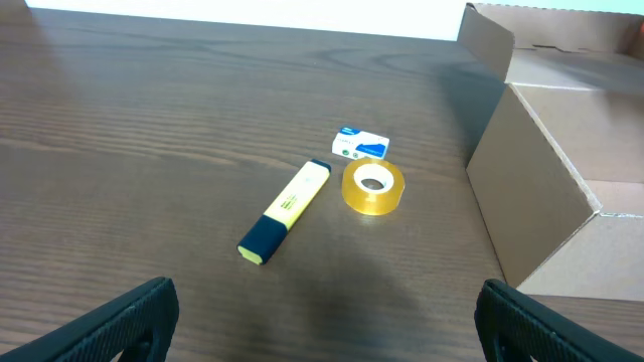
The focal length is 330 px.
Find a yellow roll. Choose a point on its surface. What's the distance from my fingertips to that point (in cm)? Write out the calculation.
Where the fingertips would meet: at (321, 296), depth ≈ 9.5 cm
Yellow roll: at (369, 201), depth ≈ 28.1 cm
Ahead = object depth - fingertip depth = 28.1 - 9.5 = 18.6 cm
Right of the fingertips ≈ 4.0 cm
Down from the fingertips ≈ -1.6 cm
Straight-line distance = √(ahead² + right² + down²) = √(18.6² + 4.0² + (-1.6)²) = 19.1 cm
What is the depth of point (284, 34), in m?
0.542
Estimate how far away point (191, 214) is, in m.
0.277
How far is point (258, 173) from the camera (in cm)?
31.5
